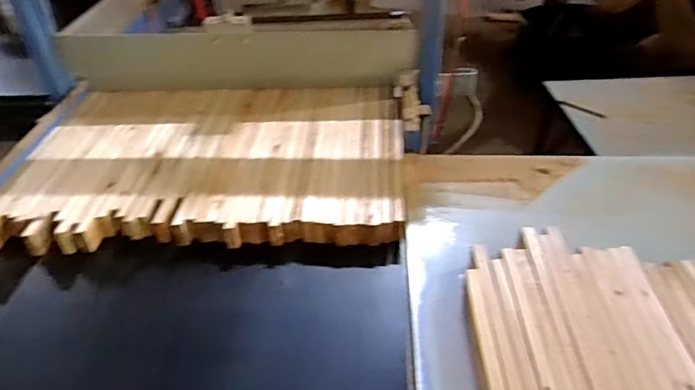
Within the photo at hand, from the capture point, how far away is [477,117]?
3.971 ft

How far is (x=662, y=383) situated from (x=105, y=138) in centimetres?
107.3

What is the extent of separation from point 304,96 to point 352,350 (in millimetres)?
670

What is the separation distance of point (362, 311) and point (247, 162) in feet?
1.308

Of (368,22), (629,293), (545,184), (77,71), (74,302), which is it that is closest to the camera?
(629,293)

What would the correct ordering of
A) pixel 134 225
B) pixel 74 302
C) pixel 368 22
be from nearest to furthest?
pixel 74 302, pixel 134 225, pixel 368 22

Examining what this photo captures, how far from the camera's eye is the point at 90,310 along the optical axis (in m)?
0.781

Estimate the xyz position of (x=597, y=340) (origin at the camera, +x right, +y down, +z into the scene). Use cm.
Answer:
(31.5, 18.4, 65.5)

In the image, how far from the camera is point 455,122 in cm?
124.9

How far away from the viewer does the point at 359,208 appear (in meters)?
0.879

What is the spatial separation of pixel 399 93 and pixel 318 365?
71.1 centimetres

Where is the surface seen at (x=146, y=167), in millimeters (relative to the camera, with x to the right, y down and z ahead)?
(-405, -55, 995)

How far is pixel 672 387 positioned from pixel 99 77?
128.1cm

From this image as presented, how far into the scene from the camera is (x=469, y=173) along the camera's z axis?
3.320ft

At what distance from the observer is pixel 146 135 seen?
1085 millimetres

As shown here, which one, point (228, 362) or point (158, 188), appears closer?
point (228, 362)

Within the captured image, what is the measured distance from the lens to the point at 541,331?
0.671 meters

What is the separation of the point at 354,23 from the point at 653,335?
1.736m

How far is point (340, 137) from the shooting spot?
105.3cm

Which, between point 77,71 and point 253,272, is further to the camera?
point 77,71

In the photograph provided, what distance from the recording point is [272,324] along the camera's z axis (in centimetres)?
72.5

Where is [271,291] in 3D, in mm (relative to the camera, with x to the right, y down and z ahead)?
(-119, 150, 779)

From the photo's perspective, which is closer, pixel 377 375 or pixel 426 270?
pixel 377 375
